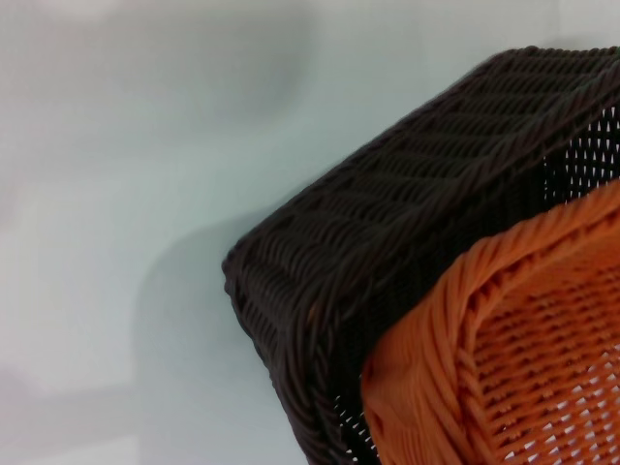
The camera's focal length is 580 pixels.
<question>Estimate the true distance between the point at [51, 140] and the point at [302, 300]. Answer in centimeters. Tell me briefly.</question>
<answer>Looks like 11.1 cm.</answer>
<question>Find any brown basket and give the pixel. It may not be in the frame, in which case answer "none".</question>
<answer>[387, 252]</answer>
